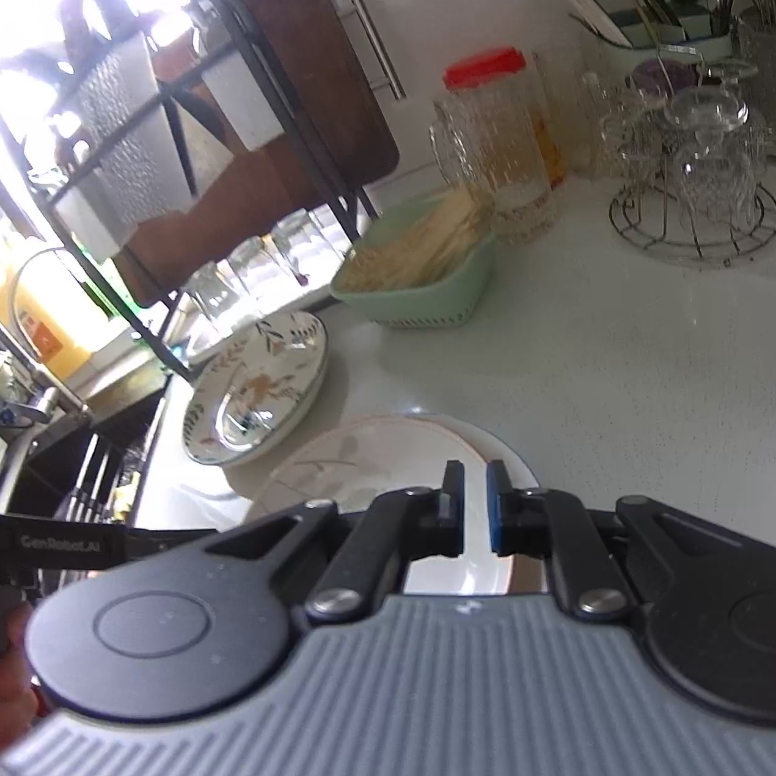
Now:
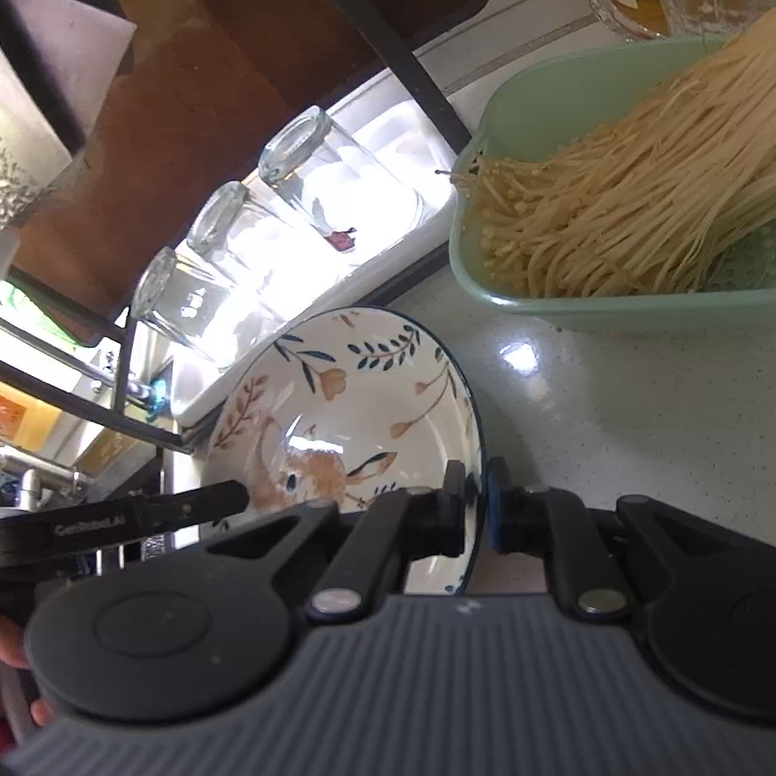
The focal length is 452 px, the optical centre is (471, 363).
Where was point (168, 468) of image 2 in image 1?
[168, 396]
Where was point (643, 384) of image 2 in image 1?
[400, 349]
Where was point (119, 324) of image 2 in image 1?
[171, 297]
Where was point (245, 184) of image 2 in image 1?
[263, 239]
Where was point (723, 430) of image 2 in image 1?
[423, 367]
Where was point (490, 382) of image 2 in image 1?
[342, 348]
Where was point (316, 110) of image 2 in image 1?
[304, 211]
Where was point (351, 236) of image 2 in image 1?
[307, 278]
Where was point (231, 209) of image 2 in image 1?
[253, 250]
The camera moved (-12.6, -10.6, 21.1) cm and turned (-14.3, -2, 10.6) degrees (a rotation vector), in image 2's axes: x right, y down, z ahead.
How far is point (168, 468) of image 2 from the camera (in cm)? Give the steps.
Same point in image 1: (168, 396)
Lens distortion: too large to triangulate
Depth ≈ 30.9 cm
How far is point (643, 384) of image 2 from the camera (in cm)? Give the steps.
Same point in image 1: (400, 349)
Lens distortion: too large to triangulate
Depth ≈ 16.7 cm
